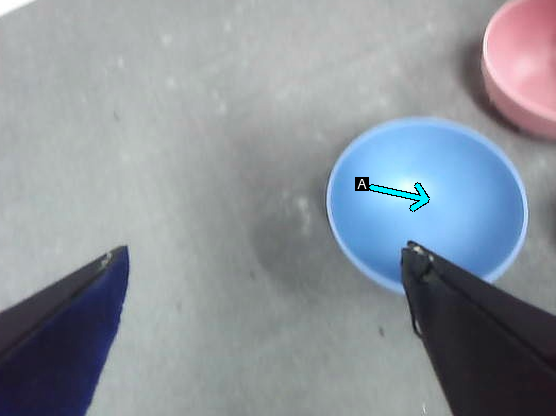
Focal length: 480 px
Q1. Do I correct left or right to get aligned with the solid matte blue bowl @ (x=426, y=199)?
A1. Right.

